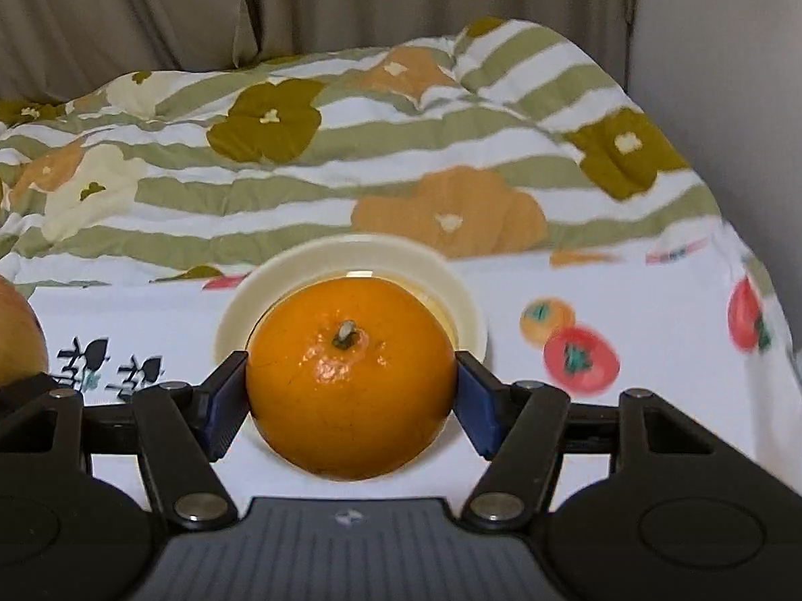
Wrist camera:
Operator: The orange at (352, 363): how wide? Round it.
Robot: 0.05 m
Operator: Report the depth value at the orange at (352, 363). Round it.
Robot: 0.11 m
